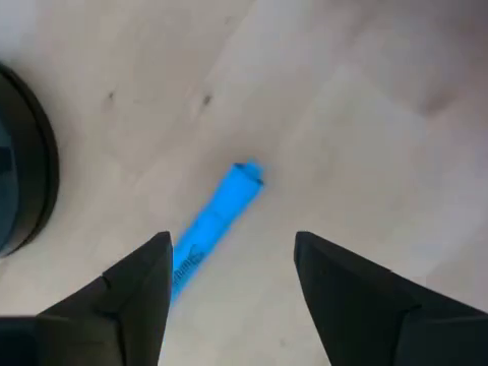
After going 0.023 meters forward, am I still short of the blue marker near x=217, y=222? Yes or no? Yes
